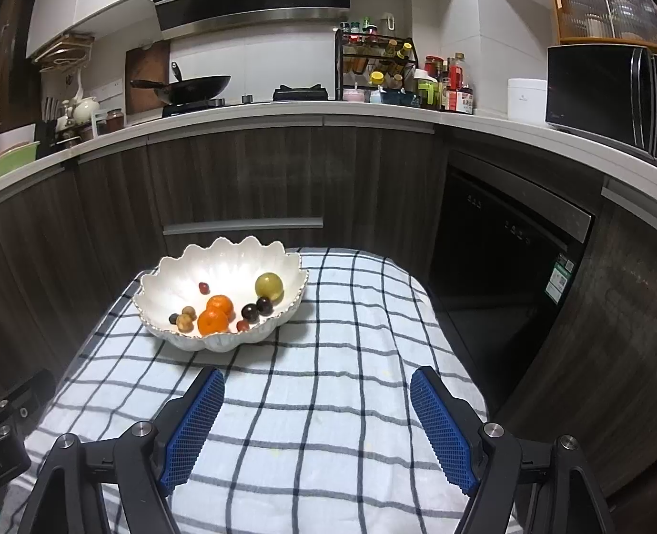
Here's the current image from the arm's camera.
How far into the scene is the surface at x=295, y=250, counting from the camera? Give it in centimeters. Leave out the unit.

64.3

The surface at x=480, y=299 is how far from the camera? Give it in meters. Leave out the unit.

0.703

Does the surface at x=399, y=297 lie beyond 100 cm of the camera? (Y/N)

N.

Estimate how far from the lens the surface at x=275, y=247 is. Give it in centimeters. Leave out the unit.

53.6

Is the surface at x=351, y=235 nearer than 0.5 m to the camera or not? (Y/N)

N.

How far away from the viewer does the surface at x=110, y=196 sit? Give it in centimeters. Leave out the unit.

85.0

